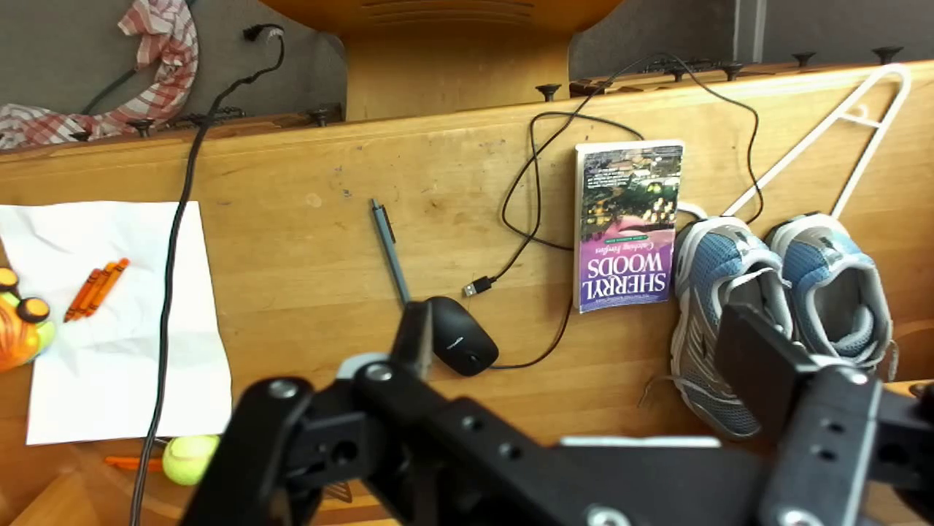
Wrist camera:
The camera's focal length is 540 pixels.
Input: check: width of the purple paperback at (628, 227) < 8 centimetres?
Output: No.
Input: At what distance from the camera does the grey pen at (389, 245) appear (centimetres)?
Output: 56.2 centimetres.
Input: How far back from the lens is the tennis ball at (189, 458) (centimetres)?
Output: 59.8 centimetres.
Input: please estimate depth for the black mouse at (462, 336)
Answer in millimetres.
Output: 583 millimetres.
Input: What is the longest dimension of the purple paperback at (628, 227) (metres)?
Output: 0.170 metres.
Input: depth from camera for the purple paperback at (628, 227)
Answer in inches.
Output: 21.0 inches.
